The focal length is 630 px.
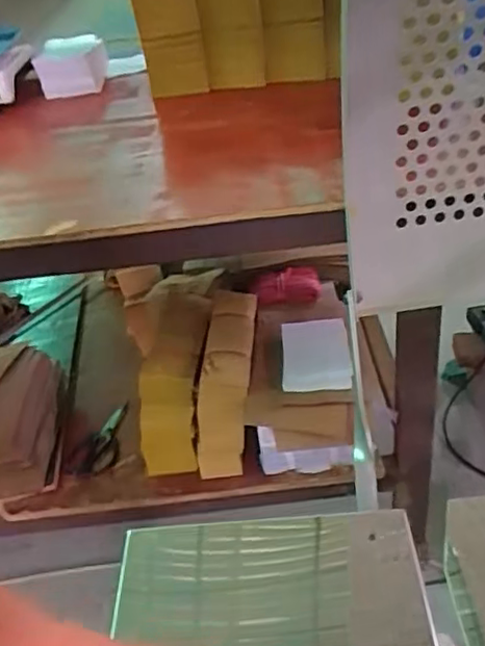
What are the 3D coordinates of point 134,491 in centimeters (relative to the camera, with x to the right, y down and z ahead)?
(-18.6, 29.2, 110.5)

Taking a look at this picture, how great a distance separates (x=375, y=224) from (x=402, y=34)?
0.599ft

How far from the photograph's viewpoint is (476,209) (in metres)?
0.65

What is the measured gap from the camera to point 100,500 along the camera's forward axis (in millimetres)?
1100

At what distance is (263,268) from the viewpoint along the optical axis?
1.25 meters

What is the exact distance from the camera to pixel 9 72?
120.9 centimetres

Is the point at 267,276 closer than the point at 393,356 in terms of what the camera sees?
No

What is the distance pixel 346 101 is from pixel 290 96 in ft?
1.98

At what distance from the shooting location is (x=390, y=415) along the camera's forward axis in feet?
3.34

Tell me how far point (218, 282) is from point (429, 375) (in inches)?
18.09

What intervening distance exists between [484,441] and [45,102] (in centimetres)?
127.9

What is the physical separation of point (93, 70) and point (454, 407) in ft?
3.77

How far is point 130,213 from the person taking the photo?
0.84 metres

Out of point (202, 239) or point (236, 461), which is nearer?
point (202, 239)

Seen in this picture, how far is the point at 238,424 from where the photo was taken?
105.1 centimetres

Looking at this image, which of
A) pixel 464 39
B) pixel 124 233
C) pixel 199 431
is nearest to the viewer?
pixel 464 39

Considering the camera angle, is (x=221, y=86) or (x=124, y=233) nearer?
(x=124, y=233)

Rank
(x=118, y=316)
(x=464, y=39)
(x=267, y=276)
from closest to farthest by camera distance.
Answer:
(x=464, y=39) < (x=267, y=276) < (x=118, y=316)

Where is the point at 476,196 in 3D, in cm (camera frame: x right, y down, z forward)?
(24.0, -13.0, 63.8)

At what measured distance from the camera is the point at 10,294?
1.59 metres

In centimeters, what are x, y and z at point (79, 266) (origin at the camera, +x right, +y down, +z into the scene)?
(-21.5, -7.5, 83.8)

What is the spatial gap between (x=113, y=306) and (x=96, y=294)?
5.1 cm

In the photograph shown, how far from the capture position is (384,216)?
64.1cm
